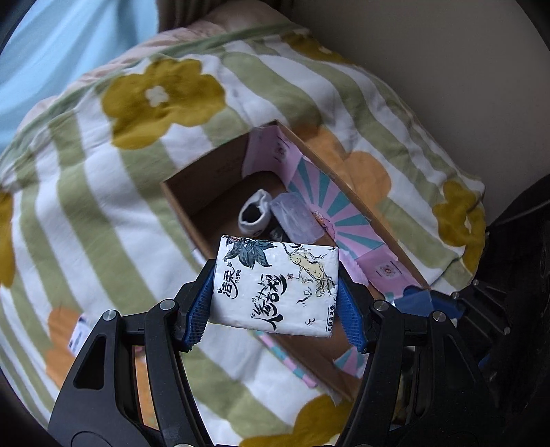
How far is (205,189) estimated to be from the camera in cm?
27.3

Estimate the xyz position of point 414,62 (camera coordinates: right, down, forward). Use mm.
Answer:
(443, -468, 432)

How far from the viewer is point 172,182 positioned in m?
0.218

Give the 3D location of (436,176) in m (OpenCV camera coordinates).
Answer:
(0.408, -0.083, 0.413)

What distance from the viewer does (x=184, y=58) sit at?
368 millimetres

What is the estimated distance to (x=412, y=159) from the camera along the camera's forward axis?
1.339 feet

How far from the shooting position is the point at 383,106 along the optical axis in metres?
0.434

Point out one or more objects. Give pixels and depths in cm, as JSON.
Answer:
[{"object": "open cardboard box", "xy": [220, 179], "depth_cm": 28.2}, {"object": "white tissue pack", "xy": [275, 287], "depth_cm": 9.4}, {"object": "flowered quilt", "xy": [102, 171], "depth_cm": 24.8}]

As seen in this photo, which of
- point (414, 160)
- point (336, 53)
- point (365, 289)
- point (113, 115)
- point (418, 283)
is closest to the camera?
point (365, 289)

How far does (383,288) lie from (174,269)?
0.308m

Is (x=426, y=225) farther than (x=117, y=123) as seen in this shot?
Yes

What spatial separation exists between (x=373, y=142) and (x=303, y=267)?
0.408m

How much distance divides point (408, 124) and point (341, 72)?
230mm

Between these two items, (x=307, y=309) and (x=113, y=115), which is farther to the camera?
(x=113, y=115)

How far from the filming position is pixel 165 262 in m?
0.264

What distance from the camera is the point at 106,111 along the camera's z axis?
296 mm

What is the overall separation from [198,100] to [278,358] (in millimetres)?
456

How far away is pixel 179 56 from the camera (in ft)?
1.254
